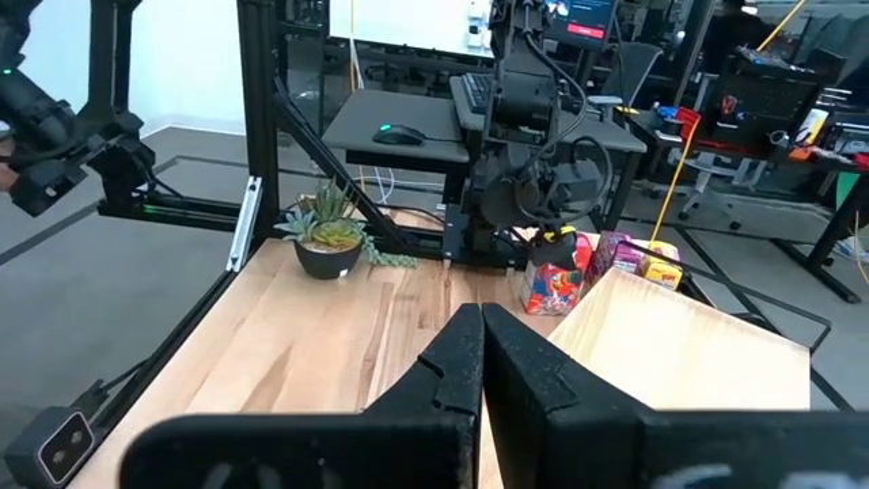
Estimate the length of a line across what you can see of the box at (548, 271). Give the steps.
Actual size ≈ 8.3 cm
Edge pixels: (528, 265), (583, 281)
Size in pixels = √((583 − 528)² + (281 − 265)²) = 57 px
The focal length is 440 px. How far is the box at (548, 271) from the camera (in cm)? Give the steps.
Distance = focal length × actual size / size in pixels = 440 × 8.3 / 57 = 64.1 cm
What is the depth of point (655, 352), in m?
0.393
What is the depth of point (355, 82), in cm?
333.5
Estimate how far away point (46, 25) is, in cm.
247.1
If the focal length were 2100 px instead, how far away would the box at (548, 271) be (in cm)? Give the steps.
Distance = focal length × actual size / size in pixels = 2100 × 8.3 / 57 = 305.8 cm
